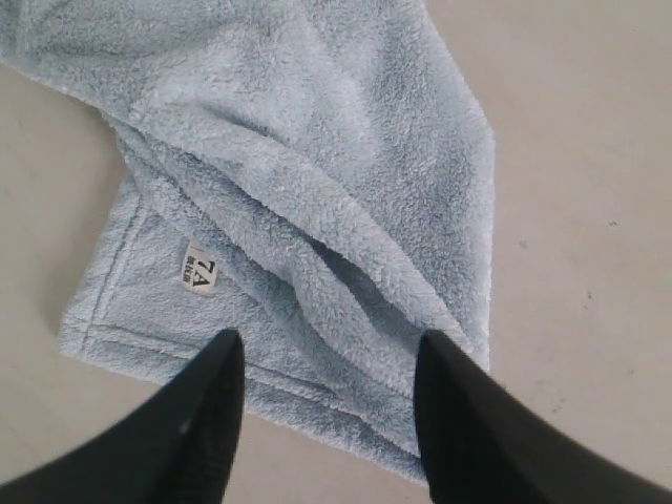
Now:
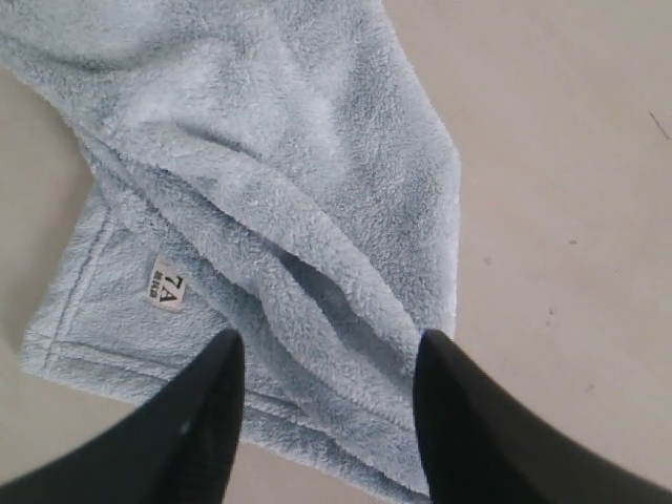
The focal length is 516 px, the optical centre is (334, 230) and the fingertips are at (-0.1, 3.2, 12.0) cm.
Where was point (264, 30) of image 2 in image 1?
[289, 11]
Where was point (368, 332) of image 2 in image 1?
[400, 318]
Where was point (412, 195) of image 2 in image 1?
[444, 177]
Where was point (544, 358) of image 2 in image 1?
[582, 343]
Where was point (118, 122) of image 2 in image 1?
[145, 104]
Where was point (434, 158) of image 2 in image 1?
[468, 138]
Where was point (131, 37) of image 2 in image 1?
[161, 22]
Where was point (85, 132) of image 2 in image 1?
[117, 122]
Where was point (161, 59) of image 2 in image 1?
[186, 46]
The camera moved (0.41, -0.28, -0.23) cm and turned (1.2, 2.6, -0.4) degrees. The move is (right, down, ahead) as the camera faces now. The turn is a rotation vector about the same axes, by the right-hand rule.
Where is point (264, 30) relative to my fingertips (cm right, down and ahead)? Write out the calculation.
In image 1: (289, 11)
Lens distortion: small
With the camera's turn undone = (289, 11) rotated by (-1.2, -2.6, 0.4) degrees = (267, 22)
Disparity in y = 22 - 30 = -8 px, too small to triangulate
Depth by eye ≈ 29.3 cm
Right of the camera ≈ -4.0 cm
Down from the camera ≈ -11.2 cm
From the fingertips = (right, down, depth) - fingertips = (-4.0, -11.2, 29.3) - (-0.1, 3.2, 12.0) = (-3.9, -14.4, 17.3) cm
Is that point where the fingertips would close? no
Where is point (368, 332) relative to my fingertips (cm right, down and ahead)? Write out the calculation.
In image 1: (400, 318)
Lens distortion: small
With the camera's turn undone = (400, 318) rotated by (-1.2, -2.6, 0.4) degrees = (376, 329)
Disparity in x = 376 - 368 = 8 px, too small to triangulate
Depth by eye ≈ 25.5 cm
Right of the camera = (x - centre x) × depth / focal length = (368 - 334) × 25.5 / 516 = 1.7 cm
Down from the camera = (y - centre y) × depth / focal length = (332 - 230) × 25.5 / 516 = 5.0 cm
From the fingertips = (right, down, depth) - fingertips = (1.7, 5.0, 25.5) - (-0.1, 3.2, 12.0) = (1.8, 1.8, 13.5) cm
Is that point where the fingertips would close? no
